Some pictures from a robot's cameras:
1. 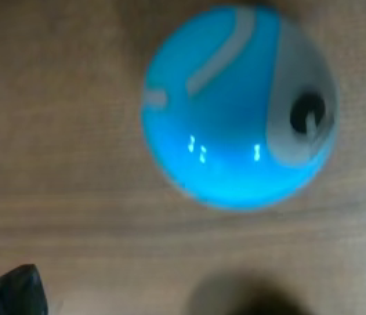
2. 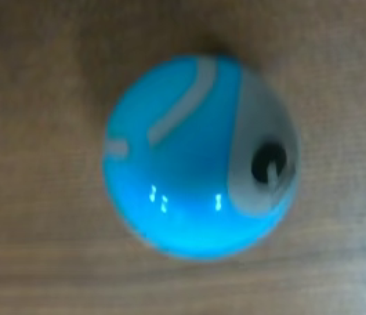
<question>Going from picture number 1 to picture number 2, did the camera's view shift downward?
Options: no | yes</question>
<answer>no</answer>
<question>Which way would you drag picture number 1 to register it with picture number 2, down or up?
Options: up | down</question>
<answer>down</answer>
